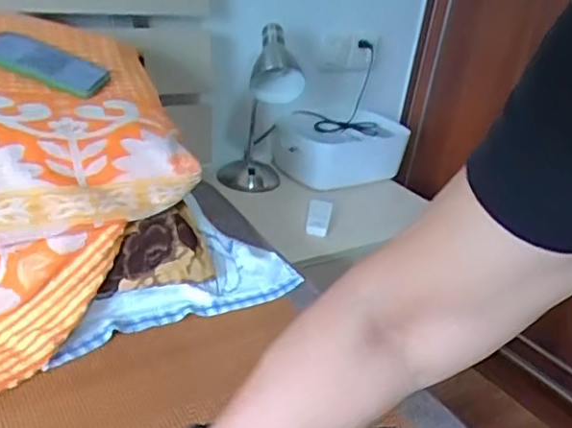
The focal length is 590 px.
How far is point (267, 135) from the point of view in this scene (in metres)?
1.41

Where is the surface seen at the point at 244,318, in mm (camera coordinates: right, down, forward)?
(-55, 139, 786)

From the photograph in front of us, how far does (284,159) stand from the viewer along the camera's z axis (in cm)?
140.7

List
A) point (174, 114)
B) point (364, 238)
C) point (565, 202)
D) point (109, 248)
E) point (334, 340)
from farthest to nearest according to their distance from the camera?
point (364, 238)
point (174, 114)
point (109, 248)
point (334, 340)
point (565, 202)

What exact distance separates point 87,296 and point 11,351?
0.336 feet

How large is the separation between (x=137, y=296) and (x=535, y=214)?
0.56 m

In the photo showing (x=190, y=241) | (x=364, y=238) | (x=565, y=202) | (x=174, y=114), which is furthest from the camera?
(x=364, y=238)

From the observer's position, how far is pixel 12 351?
662 mm

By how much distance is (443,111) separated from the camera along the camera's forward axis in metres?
1.53

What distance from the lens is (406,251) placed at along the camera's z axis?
359 millimetres

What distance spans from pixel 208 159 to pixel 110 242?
53.9 centimetres

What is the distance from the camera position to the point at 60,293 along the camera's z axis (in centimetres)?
68.9

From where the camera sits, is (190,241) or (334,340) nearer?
(334,340)

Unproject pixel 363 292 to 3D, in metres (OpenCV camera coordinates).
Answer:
(0.047, 0.048, 0.361)

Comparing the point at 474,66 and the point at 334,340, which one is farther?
the point at 474,66

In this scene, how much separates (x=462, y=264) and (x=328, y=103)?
111.7 cm

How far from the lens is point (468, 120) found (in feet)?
4.91

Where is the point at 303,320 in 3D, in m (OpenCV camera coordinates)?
(0.011, 0.067, 0.376)

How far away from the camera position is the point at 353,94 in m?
1.43

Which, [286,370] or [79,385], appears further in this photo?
[79,385]

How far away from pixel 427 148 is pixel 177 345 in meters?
1.05

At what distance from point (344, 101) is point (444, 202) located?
1.11 meters

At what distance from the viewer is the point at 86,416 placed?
620 millimetres
